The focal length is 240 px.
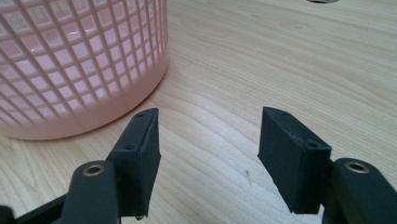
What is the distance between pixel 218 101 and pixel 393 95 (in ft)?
0.467

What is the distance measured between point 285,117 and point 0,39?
0.139m

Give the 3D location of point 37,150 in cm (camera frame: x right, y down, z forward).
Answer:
(-12.8, 3.1, 18.2)

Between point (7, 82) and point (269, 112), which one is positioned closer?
point (269, 112)

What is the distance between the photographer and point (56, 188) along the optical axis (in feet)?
0.523

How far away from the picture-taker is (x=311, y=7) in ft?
1.013

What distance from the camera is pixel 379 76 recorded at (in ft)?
0.701

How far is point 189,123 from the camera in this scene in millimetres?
191

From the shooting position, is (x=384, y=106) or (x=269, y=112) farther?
(x=384, y=106)

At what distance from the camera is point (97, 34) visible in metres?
0.139

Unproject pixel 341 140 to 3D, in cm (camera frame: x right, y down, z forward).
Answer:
(10.3, 2.0, 17.2)

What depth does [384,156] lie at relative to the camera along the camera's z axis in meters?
0.162

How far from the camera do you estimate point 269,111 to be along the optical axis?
98 millimetres

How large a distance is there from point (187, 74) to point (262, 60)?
0.252ft

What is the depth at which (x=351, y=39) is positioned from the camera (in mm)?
254

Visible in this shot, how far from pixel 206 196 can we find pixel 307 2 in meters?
0.297

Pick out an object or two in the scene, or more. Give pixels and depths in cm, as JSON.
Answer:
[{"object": "basket", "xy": [64, 48], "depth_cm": 13.1}]

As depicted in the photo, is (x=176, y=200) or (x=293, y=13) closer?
(x=176, y=200)
